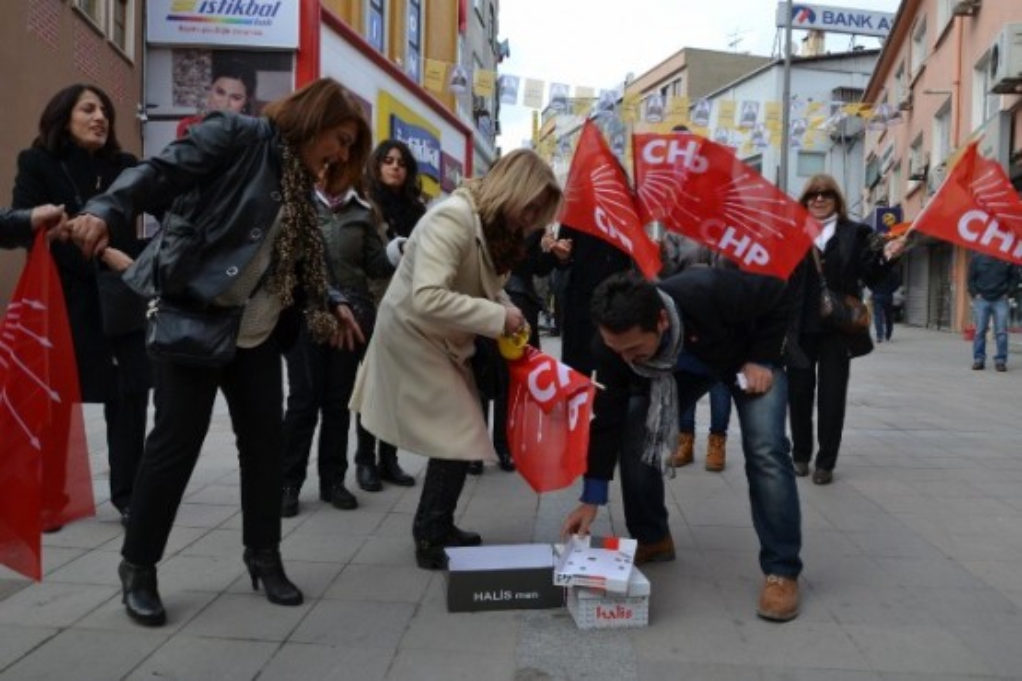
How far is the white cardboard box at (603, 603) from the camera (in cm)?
298.4
